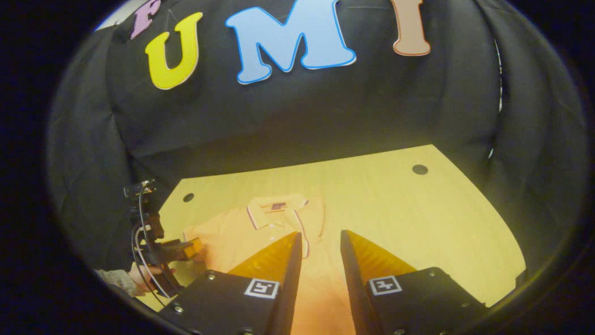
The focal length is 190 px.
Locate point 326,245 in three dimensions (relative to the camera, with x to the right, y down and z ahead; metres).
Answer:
(0.062, 0.202, 0.375)

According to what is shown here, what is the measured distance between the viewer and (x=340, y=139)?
619 mm

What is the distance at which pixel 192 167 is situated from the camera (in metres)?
0.74

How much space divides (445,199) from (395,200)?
15.2cm

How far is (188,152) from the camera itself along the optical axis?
2.265ft

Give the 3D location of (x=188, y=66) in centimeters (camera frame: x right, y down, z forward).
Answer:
(-40.6, -39.1, 46.1)

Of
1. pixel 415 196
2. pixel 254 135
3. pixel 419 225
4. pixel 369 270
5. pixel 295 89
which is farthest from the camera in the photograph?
pixel 254 135

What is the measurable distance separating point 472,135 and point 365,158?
466 millimetres

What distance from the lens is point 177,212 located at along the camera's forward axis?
0.57 metres

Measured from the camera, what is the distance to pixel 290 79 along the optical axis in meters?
0.49

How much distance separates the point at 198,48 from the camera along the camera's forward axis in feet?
1.41

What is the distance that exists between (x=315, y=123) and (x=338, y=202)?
11.76 inches

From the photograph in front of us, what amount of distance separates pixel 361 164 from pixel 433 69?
484 mm

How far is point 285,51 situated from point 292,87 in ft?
0.44

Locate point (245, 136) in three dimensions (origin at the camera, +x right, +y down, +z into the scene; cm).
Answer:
(-19.0, -12.5, 63.0)

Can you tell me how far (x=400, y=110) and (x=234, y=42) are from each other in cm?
62.1

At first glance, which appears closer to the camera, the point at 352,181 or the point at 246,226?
the point at 246,226

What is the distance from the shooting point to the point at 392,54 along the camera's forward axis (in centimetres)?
40.1

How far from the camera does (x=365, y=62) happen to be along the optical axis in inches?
17.04

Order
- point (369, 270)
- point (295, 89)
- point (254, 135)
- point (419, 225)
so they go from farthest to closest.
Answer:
point (254, 135)
point (295, 89)
point (419, 225)
point (369, 270)

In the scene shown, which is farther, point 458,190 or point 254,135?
point 254,135

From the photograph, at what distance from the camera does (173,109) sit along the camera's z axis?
22.43 inches

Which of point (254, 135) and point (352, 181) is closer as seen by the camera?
point (352, 181)
